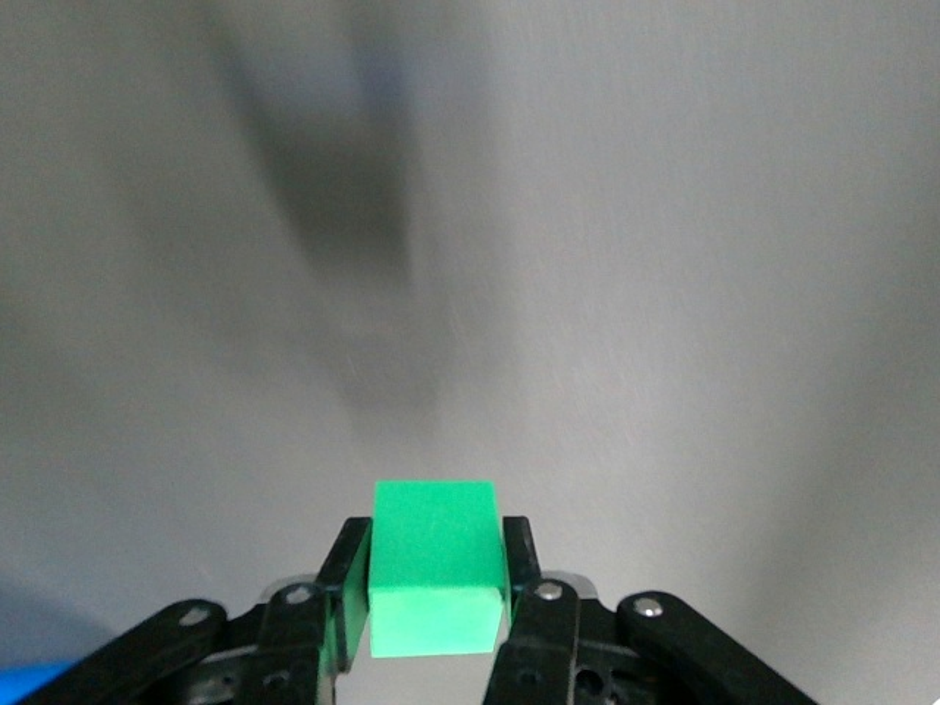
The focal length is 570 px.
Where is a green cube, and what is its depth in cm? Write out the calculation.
Location: (435, 564)
Edges: (437, 482), (437, 654)
Size in pixels = 654 - 482 = 172 px
Real size ≈ 4.4 cm
Depth = focal length × real size / size in pixels = 570 × 4.4 / 172 = 14.6 cm
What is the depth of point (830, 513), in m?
0.32
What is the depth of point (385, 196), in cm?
19.7
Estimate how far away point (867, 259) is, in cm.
21.9
